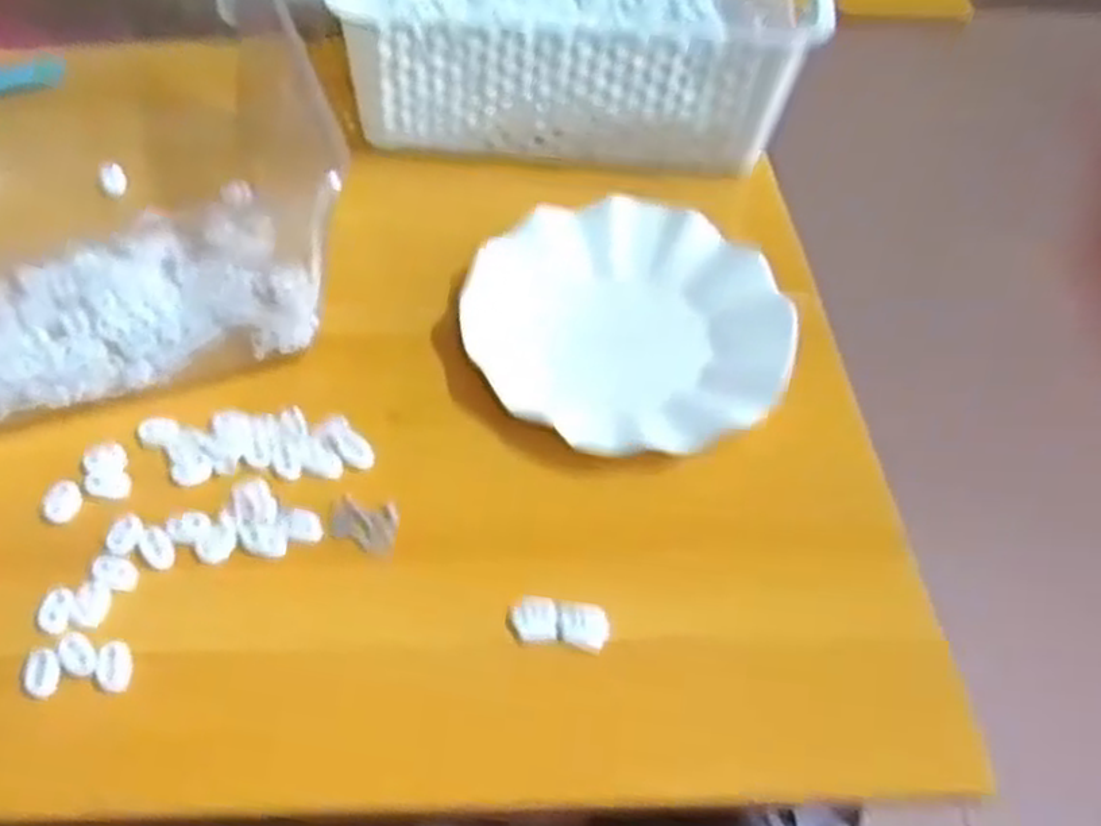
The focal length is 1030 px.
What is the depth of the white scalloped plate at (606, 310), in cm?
59.9
